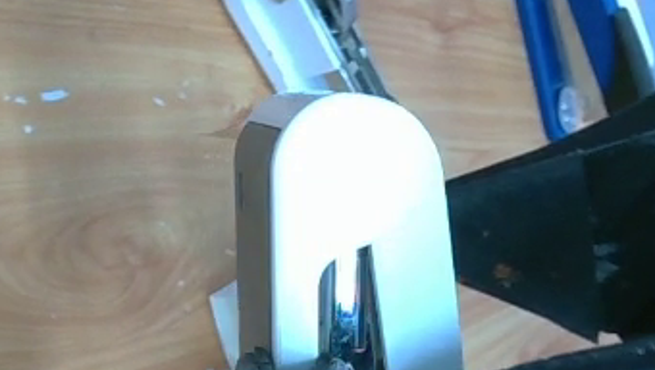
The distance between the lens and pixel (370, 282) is 145 mm.
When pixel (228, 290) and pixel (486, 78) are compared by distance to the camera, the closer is pixel (228, 290).
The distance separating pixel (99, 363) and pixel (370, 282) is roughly 115 mm.
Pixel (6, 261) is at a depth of 210 mm.
